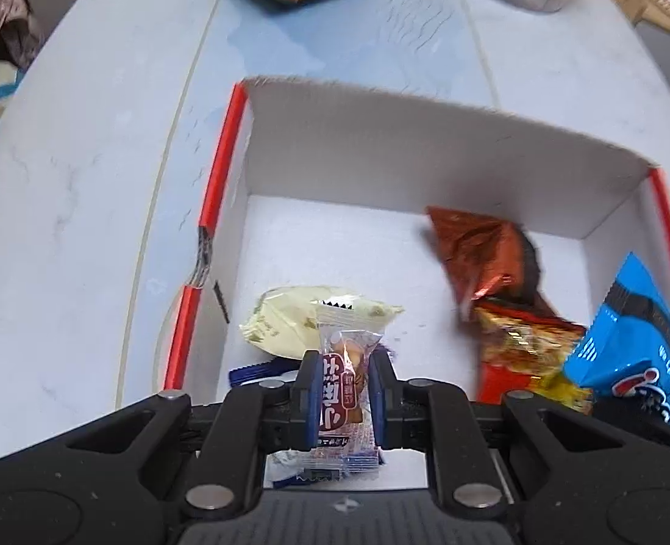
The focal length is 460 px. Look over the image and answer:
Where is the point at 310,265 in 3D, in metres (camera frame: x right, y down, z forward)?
(-0.017, -0.004, 0.305)

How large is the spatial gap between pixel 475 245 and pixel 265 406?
0.716ft

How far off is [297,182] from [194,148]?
0.312ft

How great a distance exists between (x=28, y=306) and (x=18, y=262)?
37mm

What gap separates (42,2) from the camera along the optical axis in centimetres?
82.9

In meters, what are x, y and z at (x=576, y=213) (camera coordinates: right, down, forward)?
(0.183, -0.043, 0.310)

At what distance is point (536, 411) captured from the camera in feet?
0.29

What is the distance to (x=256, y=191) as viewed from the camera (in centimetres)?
31.6

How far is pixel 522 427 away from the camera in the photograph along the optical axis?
0.08 meters

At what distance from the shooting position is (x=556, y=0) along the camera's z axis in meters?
0.48

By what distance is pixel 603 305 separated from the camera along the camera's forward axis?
151mm

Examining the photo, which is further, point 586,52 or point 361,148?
point 586,52

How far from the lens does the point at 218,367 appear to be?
0.853 feet

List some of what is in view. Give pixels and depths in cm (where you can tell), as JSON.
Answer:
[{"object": "pale yellow packet", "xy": [288, 323], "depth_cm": 23.0}, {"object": "open red box", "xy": [222, 176], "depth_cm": 20.6}, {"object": "small clear-wrapped snack", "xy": [344, 384]}, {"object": "pale marble-look table", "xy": [63, 187], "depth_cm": 30.6}, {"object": "orange-red packet", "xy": [525, 353], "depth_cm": 23.7}, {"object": "brown foil packet", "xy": [483, 255], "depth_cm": 27.1}]

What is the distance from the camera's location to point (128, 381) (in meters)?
0.26

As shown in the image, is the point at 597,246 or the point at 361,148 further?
the point at 597,246

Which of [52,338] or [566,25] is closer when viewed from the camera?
[52,338]

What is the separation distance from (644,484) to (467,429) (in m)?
0.04
